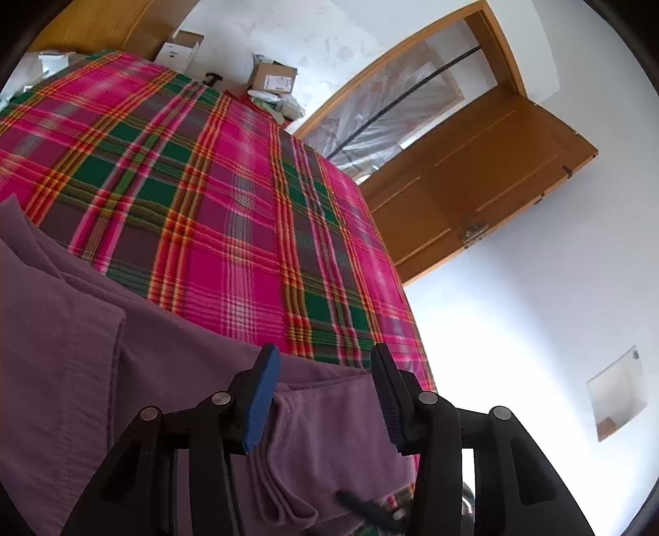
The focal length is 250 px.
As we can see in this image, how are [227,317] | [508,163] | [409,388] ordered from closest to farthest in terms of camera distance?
[409,388]
[227,317]
[508,163]

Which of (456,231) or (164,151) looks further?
(456,231)

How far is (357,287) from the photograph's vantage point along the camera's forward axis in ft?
1.152

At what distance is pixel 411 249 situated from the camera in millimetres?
1505

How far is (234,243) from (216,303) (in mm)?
68

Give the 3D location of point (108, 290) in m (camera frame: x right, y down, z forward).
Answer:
(-0.128, 0.004, 0.108)

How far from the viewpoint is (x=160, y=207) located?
17.4 cm

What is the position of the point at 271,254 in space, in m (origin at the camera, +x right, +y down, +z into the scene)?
(-0.057, -0.029, 0.254)

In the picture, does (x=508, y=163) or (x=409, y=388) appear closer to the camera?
(x=409, y=388)

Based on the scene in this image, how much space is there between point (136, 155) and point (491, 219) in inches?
58.37

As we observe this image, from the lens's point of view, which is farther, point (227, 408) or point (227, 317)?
point (227, 317)

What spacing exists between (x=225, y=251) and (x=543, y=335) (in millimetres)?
1562

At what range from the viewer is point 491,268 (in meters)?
1.321

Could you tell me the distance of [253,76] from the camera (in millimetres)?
892

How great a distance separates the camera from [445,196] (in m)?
1.418

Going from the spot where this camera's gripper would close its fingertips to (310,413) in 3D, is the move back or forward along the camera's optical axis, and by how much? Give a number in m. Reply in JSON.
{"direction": "forward", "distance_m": 0.034}

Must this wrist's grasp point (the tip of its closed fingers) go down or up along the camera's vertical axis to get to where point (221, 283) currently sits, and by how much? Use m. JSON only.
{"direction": "up", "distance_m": 0.034}

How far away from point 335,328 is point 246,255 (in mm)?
118

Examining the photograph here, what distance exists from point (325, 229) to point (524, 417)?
154.1 cm

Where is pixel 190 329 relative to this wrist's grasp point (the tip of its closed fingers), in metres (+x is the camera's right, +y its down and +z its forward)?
(-0.083, -0.007, 0.005)

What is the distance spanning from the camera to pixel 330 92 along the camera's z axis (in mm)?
1127

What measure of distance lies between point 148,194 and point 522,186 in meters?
1.592

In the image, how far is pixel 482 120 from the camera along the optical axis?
1315 mm

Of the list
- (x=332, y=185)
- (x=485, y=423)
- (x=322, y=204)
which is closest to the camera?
(x=485, y=423)

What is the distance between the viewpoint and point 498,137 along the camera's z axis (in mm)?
1207

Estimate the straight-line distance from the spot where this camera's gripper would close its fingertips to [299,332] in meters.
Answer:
0.100

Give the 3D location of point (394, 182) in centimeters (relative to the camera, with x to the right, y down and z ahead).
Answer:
(50.9, -77.2, 179.0)
